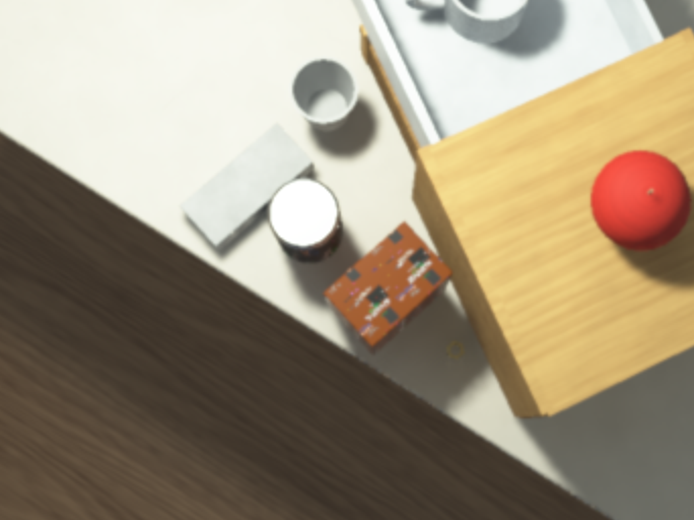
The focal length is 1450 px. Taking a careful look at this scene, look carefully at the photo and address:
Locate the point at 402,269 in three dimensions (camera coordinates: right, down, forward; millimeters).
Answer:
(49, 8, 1295)

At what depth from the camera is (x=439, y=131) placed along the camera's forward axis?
1.331 metres

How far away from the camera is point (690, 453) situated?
1.424 m

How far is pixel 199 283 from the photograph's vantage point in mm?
2356

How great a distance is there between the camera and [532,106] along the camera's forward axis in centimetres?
121.2

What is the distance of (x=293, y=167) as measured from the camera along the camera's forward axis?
143.3 cm

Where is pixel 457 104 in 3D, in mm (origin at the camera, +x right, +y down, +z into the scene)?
(101, -143, 1334)

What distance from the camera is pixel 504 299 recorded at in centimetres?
119.3

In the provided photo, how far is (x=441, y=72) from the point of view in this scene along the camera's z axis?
133.8cm

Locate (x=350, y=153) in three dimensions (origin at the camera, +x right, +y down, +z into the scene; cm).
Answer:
(0.3, -10.7, 146.7)

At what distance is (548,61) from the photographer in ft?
4.385

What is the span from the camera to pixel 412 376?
1440mm
